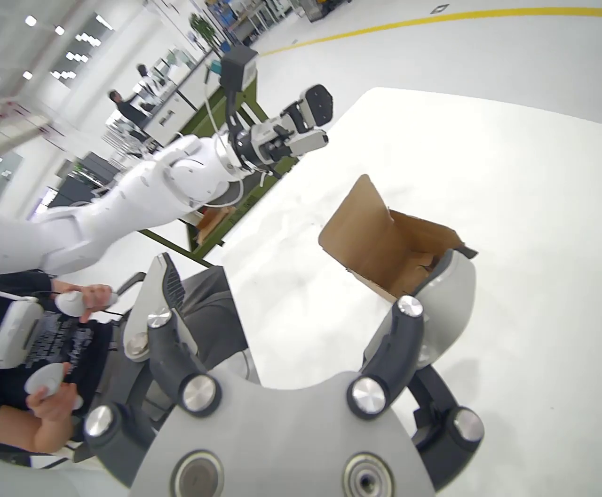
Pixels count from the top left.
[INFO] additional distance point column 315, row 38 beyond point column 230, row 306: 1.847m
[INFO] point column 234, row 76-to-point column 467, row 34 depth gap: 1.035m
[INFO] sensor-to-point column 385, row 244 distance: 0.279m
[INFO] distance from camera to point column 184, row 117: 1.230m
[INFO] point column 254, row 359 distance from viewpoint: 0.395m
[INFO] true distance point column 234, row 76 to point column 254, row 359: 0.436m
